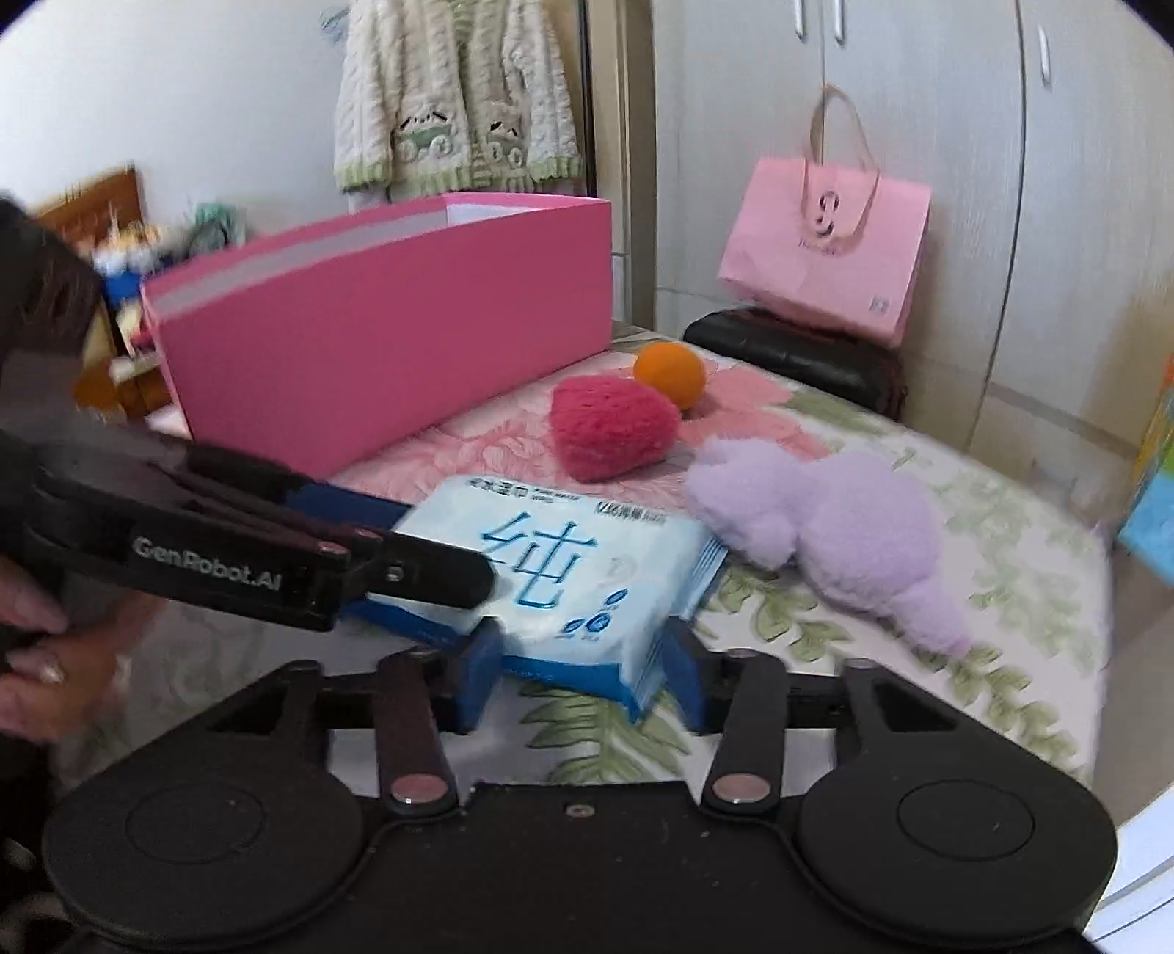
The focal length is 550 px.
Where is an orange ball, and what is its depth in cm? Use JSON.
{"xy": [666, 365], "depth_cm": 28.9}
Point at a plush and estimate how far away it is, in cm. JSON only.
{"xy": [858, 525], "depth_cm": 17.1}
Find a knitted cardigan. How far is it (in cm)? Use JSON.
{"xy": [405, 124], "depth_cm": 88.6}
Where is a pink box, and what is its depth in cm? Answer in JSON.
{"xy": [312, 346], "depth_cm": 22.4}
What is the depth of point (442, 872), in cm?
4.4
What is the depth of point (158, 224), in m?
1.050
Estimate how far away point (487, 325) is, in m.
0.297
